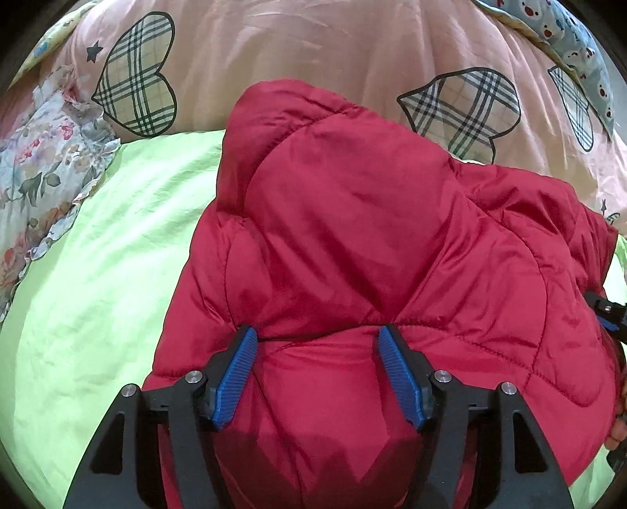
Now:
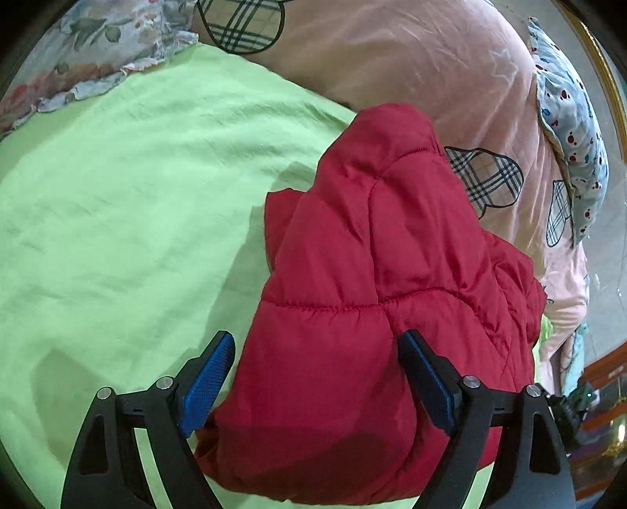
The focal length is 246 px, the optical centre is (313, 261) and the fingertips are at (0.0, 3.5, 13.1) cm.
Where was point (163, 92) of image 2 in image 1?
[106, 206]
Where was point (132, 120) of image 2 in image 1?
[92, 241]
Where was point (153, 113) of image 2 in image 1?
[103, 229]
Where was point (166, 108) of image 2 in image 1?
[111, 219]
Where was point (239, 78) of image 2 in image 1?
[157, 159]
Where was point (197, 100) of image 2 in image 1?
[129, 200]
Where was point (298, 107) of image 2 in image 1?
[212, 155]
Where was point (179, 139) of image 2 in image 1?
[123, 244]
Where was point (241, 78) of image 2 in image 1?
[158, 158]
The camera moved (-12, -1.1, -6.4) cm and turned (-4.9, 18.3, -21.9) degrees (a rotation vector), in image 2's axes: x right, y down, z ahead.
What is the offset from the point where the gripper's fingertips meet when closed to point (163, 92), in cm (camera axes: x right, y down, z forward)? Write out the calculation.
Match in image 1: (106, 206)
Lens distortion: too large to triangulate
Depth ≈ 16.1 cm
Right of the camera ≈ -14.5 cm
Down from the camera ≈ -16.3 cm
Offset = (right, down, depth) − fingertips = (-14.5, -16.3, 16.1) − (0.0, 3.5, 13.1) = (-14.5, -19.8, 3.0) cm
Between the fingers? no
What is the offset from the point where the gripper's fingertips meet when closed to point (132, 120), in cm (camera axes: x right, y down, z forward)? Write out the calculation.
Match in image 1: (92, 241)
Lens distortion: too large to triangulate
Depth ≈ 13.9 cm
Right of the camera ≈ -15.5 cm
Down from the camera ≈ -12.0 cm
Offset = (right, down, depth) − fingertips = (-15.5, -12.0, 13.9) − (0.0, 3.5, 13.1) = (-15.5, -15.5, 0.8) cm
Between the fingers? no
